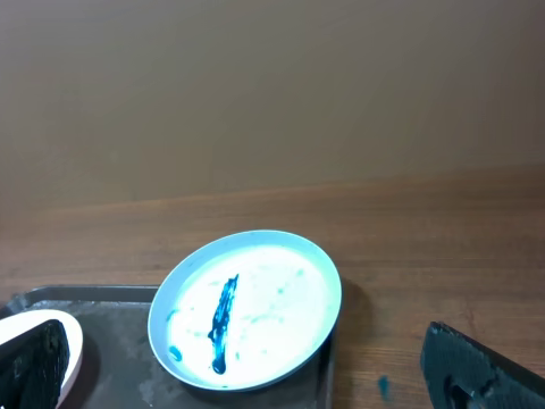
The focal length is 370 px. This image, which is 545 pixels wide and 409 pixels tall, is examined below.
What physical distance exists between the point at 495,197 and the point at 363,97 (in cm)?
22.2

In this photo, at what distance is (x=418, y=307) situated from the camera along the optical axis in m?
0.35

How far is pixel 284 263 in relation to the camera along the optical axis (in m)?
0.39

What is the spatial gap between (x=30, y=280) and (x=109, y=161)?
0.26 metres

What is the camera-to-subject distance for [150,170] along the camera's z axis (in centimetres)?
67.1

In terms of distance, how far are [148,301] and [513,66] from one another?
1.828 ft

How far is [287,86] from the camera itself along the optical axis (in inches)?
22.18

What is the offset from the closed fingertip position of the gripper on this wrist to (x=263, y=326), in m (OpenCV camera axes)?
(-0.001, 0.077, 0.242)

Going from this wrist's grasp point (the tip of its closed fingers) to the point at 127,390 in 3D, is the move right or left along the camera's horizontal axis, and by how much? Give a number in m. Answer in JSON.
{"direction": "left", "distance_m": 0.118}

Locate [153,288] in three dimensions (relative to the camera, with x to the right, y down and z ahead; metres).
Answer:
(-0.136, 0.095, 0.412)

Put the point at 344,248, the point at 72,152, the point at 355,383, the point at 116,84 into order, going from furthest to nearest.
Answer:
the point at 72,152
the point at 116,84
the point at 344,248
the point at 355,383

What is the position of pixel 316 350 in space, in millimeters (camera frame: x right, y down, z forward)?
(33, 112, 287)

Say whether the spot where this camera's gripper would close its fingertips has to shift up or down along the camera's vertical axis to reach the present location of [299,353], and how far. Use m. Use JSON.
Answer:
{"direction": "down", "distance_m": 0.088}

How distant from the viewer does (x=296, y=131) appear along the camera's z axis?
594mm

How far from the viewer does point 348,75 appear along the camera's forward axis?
543mm

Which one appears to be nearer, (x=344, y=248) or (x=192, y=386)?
(x=192, y=386)

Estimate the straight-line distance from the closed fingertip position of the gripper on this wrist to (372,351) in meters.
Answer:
0.25

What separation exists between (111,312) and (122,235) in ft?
0.67

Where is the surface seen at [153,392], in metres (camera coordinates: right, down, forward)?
(-0.100, 0.158, 0.303)

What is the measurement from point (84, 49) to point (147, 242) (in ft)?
1.10

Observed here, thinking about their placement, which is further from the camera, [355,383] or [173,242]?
[173,242]

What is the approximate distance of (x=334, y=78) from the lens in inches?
21.60

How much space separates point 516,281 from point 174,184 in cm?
53.0

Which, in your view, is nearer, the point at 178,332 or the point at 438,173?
the point at 178,332

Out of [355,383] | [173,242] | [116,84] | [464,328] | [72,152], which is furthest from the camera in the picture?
[72,152]

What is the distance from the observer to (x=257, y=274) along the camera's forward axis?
0.39 metres

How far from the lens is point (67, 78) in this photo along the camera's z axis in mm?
610
